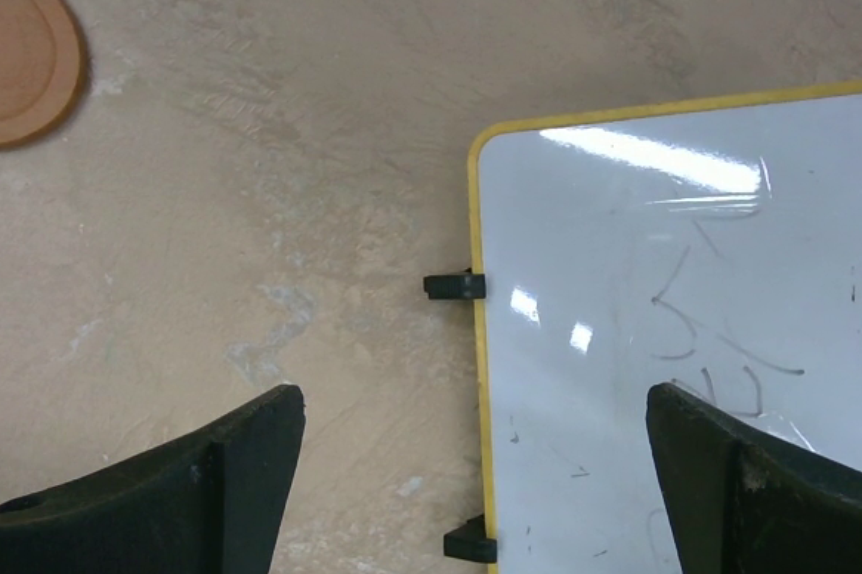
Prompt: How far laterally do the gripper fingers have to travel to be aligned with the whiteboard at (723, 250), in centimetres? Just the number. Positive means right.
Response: 12.0

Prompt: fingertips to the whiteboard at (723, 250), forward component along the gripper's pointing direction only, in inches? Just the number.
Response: 4.9

